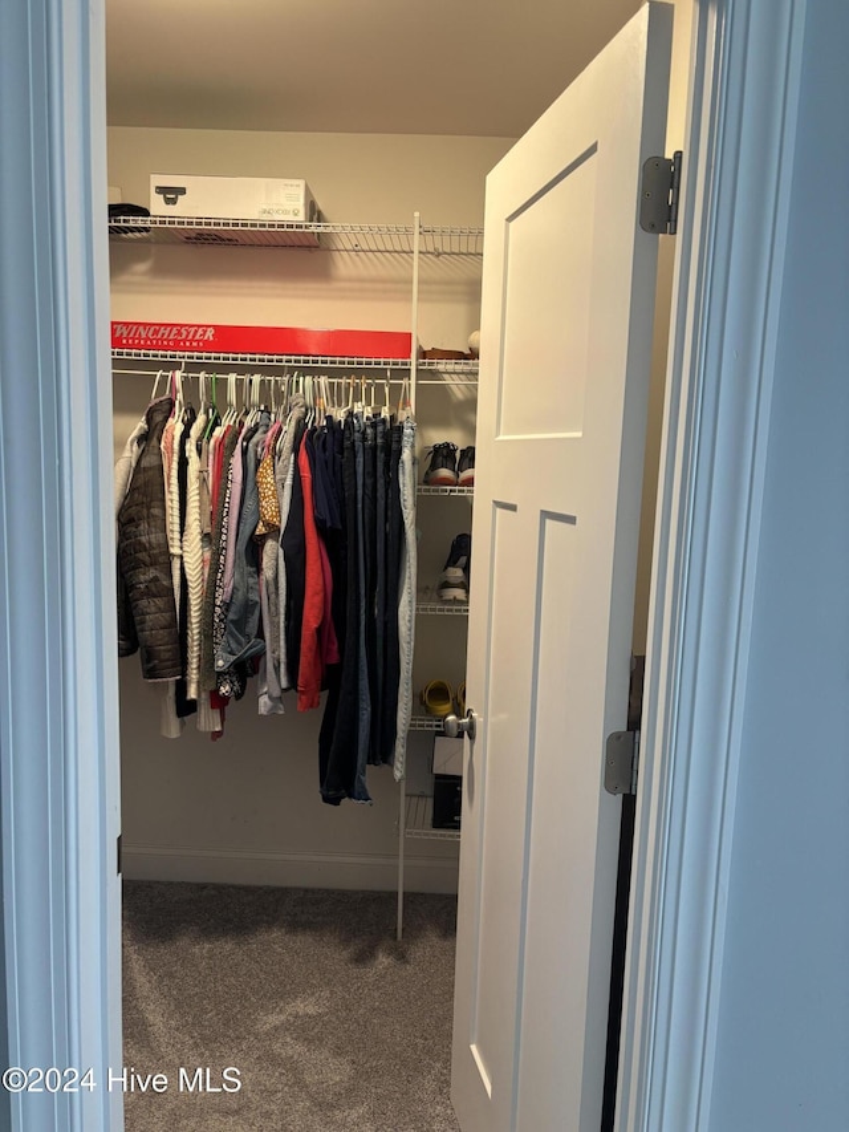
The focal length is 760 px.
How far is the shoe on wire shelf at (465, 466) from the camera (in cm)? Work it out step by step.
Edge pixels: (467, 446), (466, 487)
True span parallel to the image plane ~ 13.5 cm
Span in the image = sqrt((467 - 466)**2 + (487 - 446)**2) = 41 px
Depth = focal length * true span / span in the image = 760 * 13.5 / 41 = 250.2 cm
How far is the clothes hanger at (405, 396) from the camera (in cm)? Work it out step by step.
Edge pixels: (406, 377), (406, 419)
True span parallel to the image plane ~ 13.6 cm
Span in the image = 419 - 377 = 42 px
Depth = focal length * true span / span in the image = 760 * 13.6 / 42 = 246.1 cm
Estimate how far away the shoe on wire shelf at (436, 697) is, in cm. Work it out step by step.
Edge pixels: (436, 679), (437, 719)
True span parallel to the image plane ~ 13.7 cm
Span in the image = sqrt((437 - 436)**2 + (719 - 679)**2) = 40 px
Depth = focal length * true span / span in the image = 760 * 13.7 / 40 = 260.3 cm
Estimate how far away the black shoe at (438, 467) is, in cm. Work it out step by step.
Edge pixels: (440, 443), (440, 487)
True span parallel to the image plane ~ 14.2 cm
Span in the image = 487 - 443 = 44 px
Depth = focal length * true span / span in the image = 760 * 14.2 / 44 = 245.3 cm
